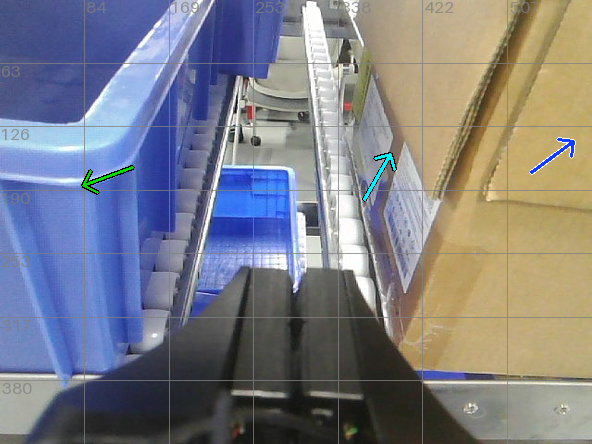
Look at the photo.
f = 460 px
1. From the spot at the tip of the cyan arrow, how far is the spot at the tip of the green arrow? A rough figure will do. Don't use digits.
twenty-three centimetres
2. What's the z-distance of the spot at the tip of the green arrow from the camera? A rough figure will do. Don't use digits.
sixteen centimetres
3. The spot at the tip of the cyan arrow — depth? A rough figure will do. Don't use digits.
thirty-four centimetres
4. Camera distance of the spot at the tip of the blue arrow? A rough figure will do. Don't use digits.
eighteen centimetres
